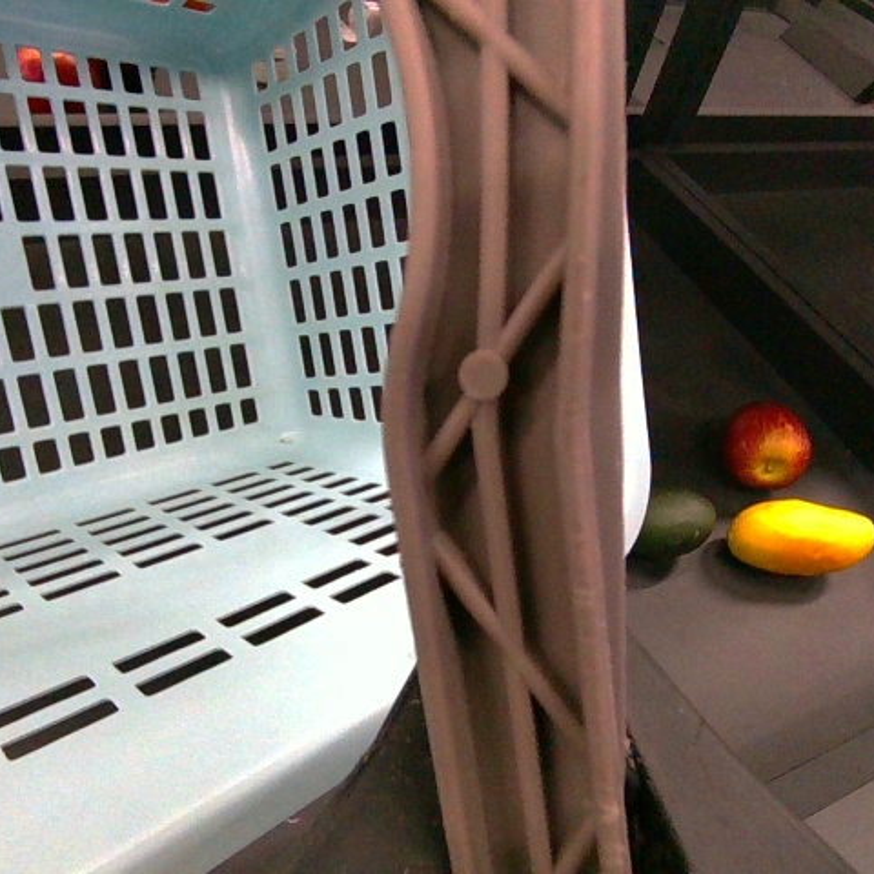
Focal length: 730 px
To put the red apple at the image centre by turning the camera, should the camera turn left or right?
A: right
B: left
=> A
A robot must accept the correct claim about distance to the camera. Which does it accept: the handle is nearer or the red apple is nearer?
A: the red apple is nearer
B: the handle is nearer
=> B
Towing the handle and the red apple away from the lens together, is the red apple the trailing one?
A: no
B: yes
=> A
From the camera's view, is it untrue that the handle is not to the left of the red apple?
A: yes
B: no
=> A
